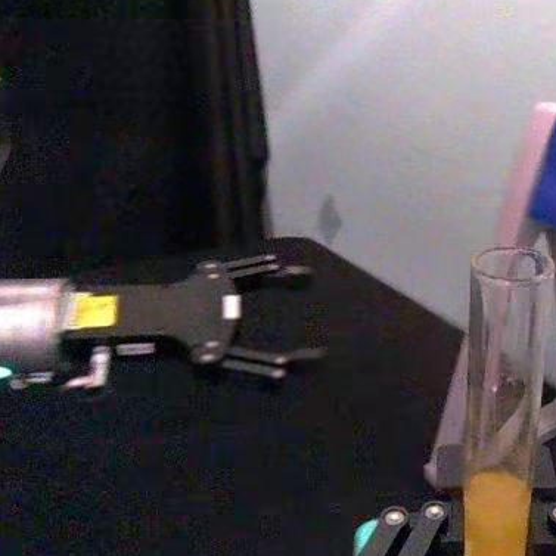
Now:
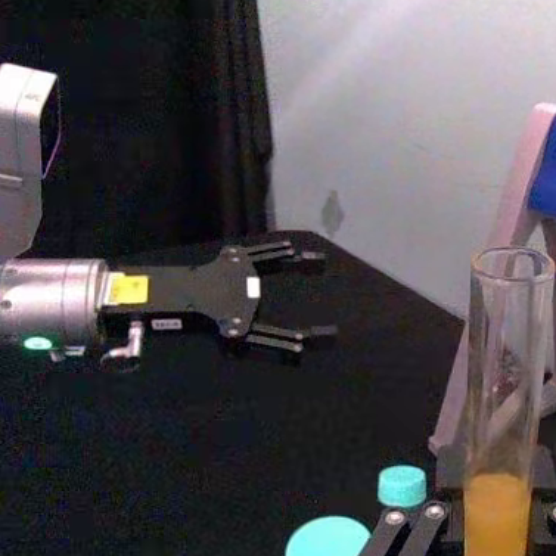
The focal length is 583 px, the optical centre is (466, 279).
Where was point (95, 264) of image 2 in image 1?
[56, 285]
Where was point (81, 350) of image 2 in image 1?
[47, 376]
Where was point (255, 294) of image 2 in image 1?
[234, 314]
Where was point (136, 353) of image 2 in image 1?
[99, 382]
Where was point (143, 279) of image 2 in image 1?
[111, 300]
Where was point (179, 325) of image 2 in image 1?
[149, 349]
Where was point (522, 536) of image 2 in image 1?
moved
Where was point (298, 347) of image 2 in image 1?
[279, 372]
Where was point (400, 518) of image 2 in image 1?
on the gripper
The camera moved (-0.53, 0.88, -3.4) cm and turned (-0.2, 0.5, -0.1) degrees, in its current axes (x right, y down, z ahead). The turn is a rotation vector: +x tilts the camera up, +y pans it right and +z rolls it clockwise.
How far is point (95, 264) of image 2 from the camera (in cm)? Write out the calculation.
Match in image 1: (56, 285)
Lens distortion: small
With the camera's turn undone = (56, 285) rotated by (0.2, -0.5, 0.1) degrees = (48, 282)
Disparity in x = 48 - 95 = -47 px
Pixels from centre = 48 - 466 = -418 px
Depth = (focal length * move right - pixels from centre * move ahead) / disparity = (583 * (-0.53) - (-418) * (-3.4)) / (-47) = (-308.99 - 1421.2) / (-47) = -1730.19 / (-47) = 36.8 cm
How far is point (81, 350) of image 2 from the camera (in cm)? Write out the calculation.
Match in image 1: (47, 376)
Lens distortion: too large to triangulate
Estimated depth ~ 39.8 cm
